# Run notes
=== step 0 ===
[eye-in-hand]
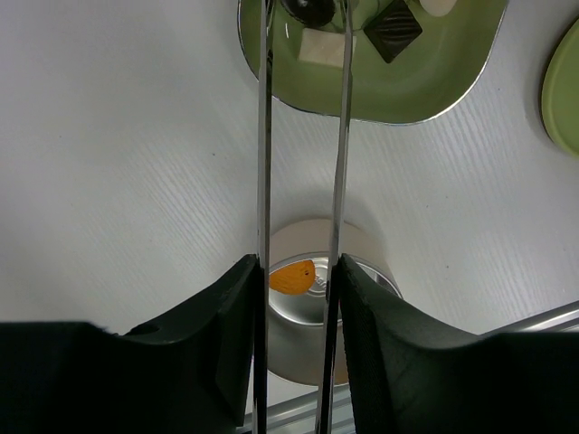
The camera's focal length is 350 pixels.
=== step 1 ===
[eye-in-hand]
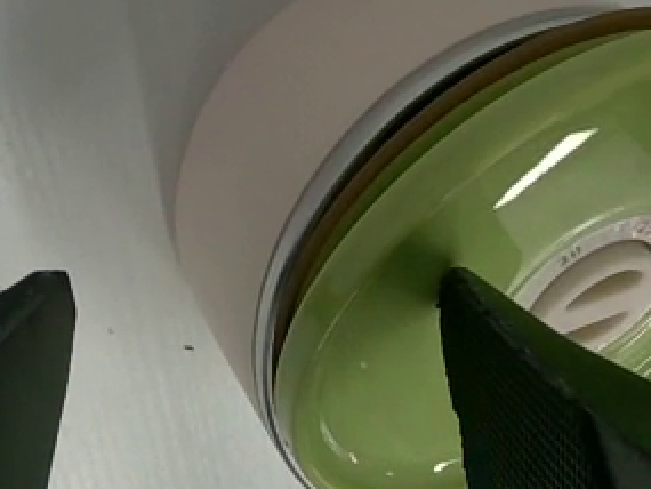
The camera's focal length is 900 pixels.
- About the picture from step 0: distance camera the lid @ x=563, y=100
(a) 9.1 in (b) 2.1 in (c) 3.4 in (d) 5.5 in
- a
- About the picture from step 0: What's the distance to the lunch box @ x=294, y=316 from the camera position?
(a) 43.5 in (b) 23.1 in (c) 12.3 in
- c
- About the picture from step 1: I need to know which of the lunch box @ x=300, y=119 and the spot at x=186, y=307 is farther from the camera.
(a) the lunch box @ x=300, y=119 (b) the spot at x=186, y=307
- b
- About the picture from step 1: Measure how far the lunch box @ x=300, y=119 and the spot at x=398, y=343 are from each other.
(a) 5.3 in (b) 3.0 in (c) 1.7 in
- c
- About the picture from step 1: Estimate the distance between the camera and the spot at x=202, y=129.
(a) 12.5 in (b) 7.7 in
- b
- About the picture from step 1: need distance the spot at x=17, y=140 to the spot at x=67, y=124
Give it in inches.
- 0.4 in
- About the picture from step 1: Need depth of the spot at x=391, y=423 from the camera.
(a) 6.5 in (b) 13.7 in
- a
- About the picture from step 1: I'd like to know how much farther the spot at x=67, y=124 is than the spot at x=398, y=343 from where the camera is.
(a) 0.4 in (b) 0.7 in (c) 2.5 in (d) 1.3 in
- d
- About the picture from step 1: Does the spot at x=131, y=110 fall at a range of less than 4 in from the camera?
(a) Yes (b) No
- b
